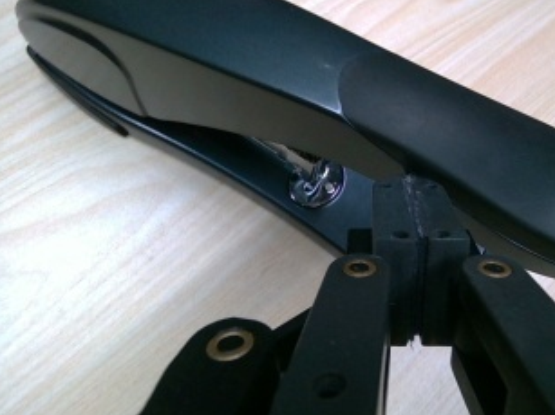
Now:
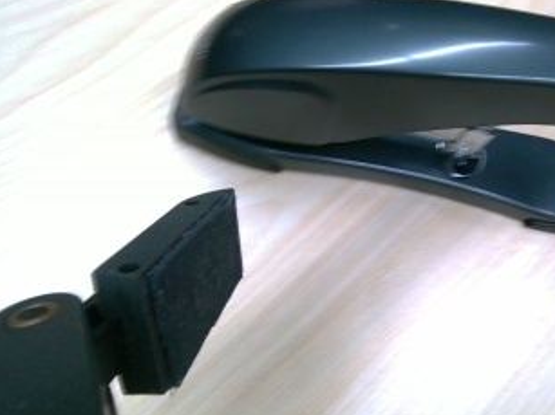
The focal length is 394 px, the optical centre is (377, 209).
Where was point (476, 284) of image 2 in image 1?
hidden
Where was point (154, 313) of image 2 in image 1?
on the gripper
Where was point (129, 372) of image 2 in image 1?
on the gripper
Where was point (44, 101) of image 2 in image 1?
out of view
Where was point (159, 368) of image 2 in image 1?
on the gripper
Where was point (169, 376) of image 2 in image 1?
on the gripper
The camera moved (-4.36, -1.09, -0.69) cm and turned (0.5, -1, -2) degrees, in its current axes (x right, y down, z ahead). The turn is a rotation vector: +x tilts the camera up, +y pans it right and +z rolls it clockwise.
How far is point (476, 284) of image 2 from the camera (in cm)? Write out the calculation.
Same point in image 1: hidden, so can't triangulate
Depth by eye ≈ 19.3 cm
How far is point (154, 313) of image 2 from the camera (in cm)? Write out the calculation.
Same point in image 1: it moves with the camera, so can't triangulate
Depth by eye ≈ 6.5 cm
